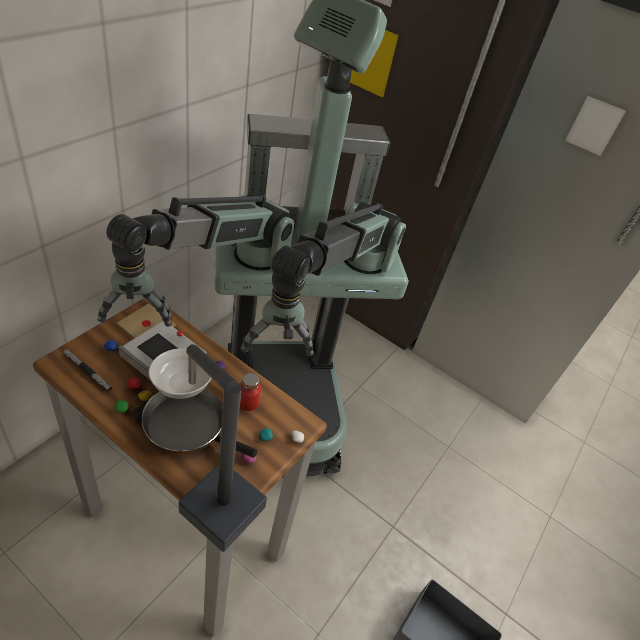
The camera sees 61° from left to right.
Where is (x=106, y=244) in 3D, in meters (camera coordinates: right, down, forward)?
(-0.745, -0.263, 1.901)

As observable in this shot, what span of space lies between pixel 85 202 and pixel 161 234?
72.8 cm

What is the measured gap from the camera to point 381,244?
162.1 centimetres

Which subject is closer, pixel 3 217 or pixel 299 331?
pixel 299 331

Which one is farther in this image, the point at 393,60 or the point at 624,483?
the point at 624,483

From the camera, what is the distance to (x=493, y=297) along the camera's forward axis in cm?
241.7

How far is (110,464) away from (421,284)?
1.574 meters

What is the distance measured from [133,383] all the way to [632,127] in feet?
5.700

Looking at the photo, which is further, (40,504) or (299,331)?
(40,504)

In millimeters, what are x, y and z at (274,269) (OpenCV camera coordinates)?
(-89, -99, 1064)

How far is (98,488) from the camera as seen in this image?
6.877 ft

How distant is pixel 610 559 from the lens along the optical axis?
2.234m

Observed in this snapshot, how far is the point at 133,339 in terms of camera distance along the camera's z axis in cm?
150.2

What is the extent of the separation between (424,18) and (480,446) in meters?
1.808

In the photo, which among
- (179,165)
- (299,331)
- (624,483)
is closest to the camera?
(299,331)

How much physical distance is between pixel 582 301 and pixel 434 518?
3.485 feet

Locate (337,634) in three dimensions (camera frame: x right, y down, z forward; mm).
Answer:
(60, 1080, 1871)

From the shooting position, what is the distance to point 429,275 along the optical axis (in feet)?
8.344

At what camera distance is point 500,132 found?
211.8cm

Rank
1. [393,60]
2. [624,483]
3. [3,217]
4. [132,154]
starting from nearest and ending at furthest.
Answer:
[3,217] → [132,154] → [393,60] → [624,483]

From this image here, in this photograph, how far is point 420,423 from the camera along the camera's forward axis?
8.422 ft

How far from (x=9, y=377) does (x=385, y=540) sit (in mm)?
1503

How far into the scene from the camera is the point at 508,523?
227.4cm
